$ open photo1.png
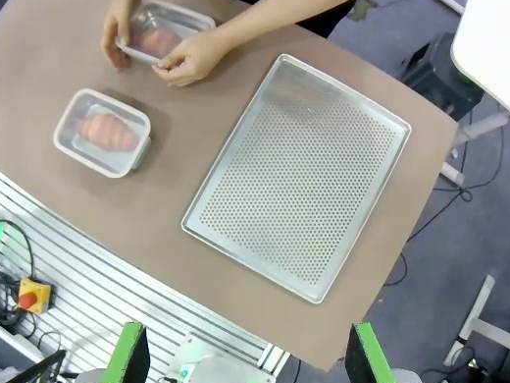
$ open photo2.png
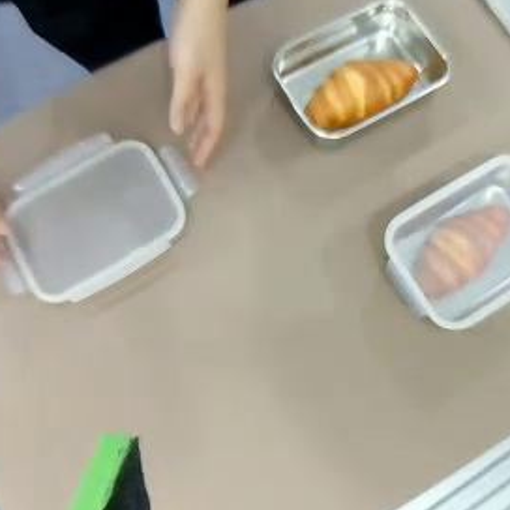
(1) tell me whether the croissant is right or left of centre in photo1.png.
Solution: left
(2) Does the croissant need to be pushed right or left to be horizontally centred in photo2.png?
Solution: left
